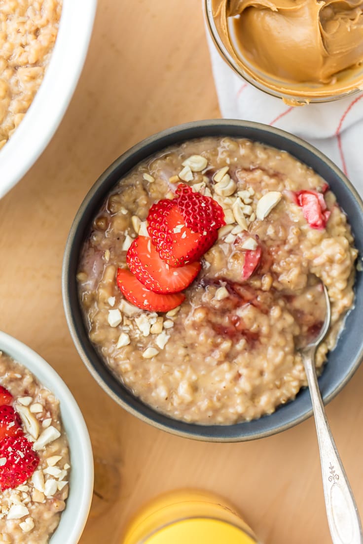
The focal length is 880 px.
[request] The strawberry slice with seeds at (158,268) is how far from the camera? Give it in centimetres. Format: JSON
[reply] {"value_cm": 43.8}
